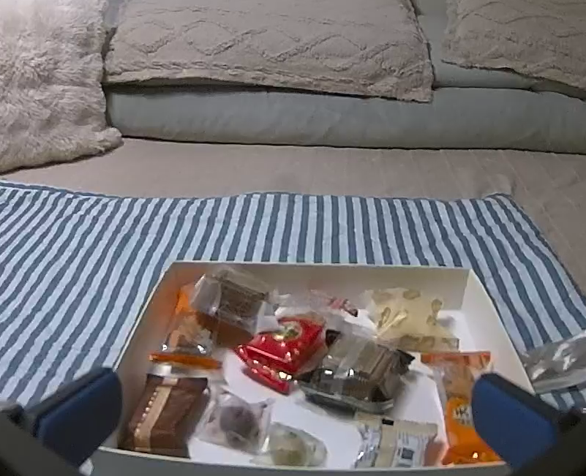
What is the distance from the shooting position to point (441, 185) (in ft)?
3.089

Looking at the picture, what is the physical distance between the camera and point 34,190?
0.816m

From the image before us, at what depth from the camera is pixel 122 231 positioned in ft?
2.394

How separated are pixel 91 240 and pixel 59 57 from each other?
46.6cm

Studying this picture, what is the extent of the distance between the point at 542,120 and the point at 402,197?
0.471 meters

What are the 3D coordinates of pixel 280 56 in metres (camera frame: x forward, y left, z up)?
(1.098, 0.027, 0.380)

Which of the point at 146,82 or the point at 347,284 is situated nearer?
the point at 347,284

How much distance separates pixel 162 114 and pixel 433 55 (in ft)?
1.976

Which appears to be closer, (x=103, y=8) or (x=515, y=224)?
(x=515, y=224)

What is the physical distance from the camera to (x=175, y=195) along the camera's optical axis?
2.879 ft

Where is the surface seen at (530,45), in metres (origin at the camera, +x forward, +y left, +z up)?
(1.087, -0.530, 0.436)

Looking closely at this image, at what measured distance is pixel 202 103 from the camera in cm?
111.6

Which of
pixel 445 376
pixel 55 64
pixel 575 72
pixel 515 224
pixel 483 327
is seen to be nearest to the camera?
pixel 445 376

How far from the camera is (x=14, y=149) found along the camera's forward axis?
919mm

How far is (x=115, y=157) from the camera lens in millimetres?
1048

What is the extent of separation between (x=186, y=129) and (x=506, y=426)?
1.094 meters

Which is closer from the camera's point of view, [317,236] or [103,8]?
[317,236]

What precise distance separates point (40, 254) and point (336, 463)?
489 millimetres

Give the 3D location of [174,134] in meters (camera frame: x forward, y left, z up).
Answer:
(1.139, 0.255, 0.224)

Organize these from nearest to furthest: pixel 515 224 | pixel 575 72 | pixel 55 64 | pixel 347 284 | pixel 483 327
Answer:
pixel 483 327, pixel 347 284, pixel 515 224, pixel 55 64, pixel 575 72

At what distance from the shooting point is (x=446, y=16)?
1.207 m

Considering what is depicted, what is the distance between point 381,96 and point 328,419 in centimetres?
83.8

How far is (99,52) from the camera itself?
1.044m
